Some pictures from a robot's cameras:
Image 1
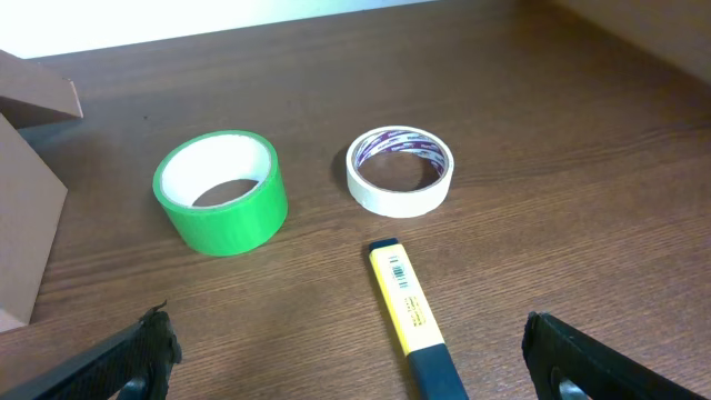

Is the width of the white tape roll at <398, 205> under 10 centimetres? Yes
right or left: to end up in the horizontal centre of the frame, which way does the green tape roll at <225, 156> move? Right
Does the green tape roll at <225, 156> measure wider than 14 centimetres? No
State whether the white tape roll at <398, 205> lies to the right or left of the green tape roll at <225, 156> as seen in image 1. Right
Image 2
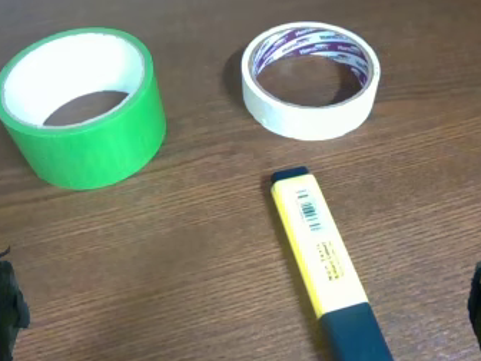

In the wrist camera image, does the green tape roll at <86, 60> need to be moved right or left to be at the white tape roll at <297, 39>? Right
